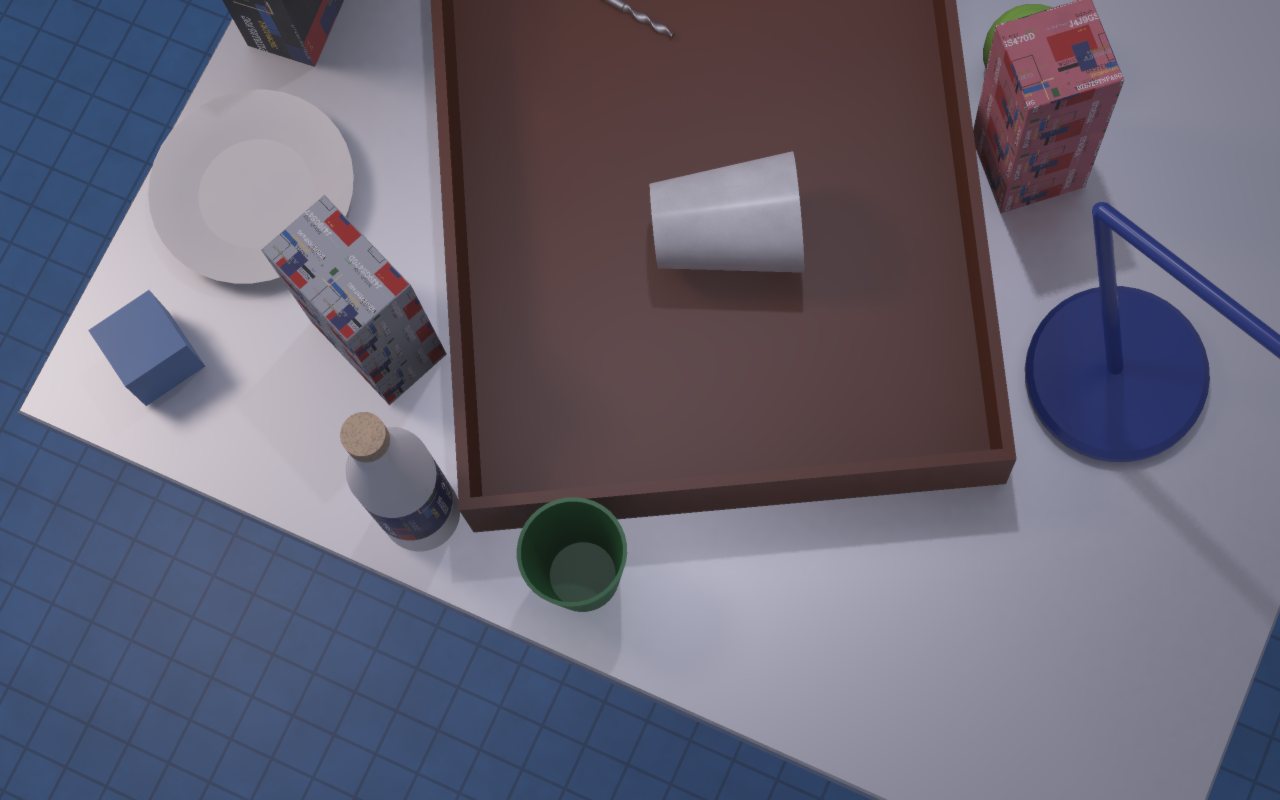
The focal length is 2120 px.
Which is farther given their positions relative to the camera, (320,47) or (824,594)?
(320,47)

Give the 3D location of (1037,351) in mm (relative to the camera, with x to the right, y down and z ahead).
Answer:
(298, -36, 1589)

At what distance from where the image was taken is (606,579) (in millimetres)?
1577

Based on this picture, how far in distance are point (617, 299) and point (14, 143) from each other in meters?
1.247

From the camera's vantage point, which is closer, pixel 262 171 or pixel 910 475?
pixel 910 475

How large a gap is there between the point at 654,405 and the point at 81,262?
1.178 metres

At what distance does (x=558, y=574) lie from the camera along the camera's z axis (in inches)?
62.23

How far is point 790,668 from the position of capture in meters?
1.554

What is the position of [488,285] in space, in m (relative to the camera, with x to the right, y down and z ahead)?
(-0.118, -0.089, 1.648)

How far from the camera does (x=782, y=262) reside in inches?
62.14

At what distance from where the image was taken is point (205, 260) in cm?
165.6

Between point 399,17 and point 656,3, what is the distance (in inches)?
8.22

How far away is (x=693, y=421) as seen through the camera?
5.273ft

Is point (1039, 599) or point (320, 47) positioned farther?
point (320, 47)

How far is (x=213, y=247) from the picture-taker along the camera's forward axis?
166.5 centimetres

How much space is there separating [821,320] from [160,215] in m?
0.523

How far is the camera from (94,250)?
256.0 centimetres
